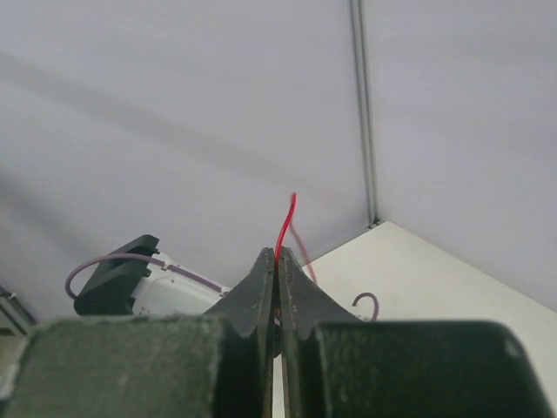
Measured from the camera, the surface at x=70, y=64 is 631 millimetres away.
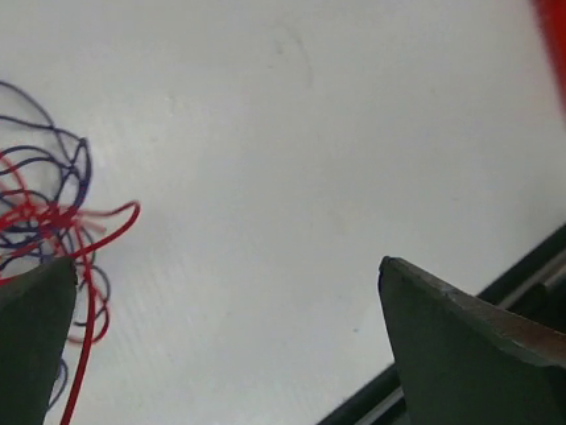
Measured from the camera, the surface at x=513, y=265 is 470 millimetres away.
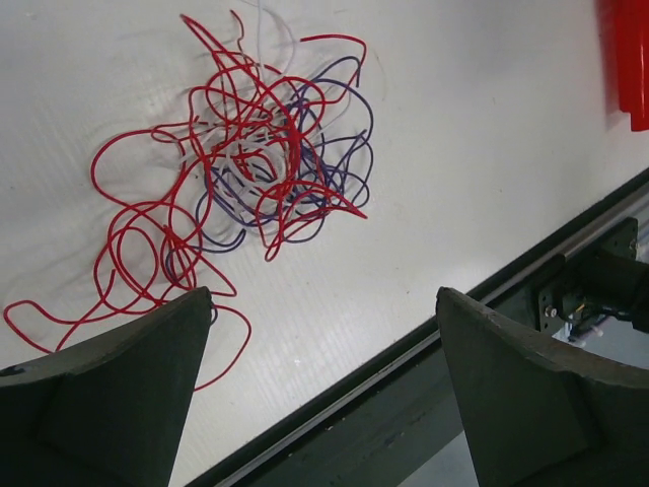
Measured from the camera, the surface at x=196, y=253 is 252 millimetres away.
